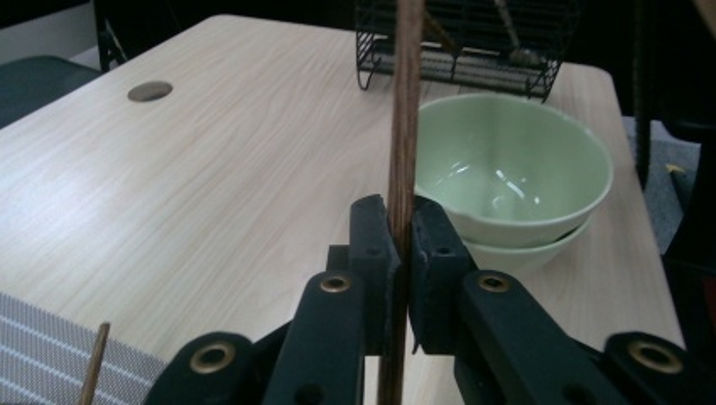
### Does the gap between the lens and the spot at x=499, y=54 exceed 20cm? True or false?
true

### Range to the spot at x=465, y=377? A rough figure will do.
7cm

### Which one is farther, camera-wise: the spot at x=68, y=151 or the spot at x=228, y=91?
the spot at x=228, y=91

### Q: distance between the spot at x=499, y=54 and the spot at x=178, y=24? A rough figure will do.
137cm

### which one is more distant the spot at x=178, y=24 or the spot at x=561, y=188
the spot at x=178, y=24

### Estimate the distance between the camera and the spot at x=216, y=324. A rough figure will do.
22cm

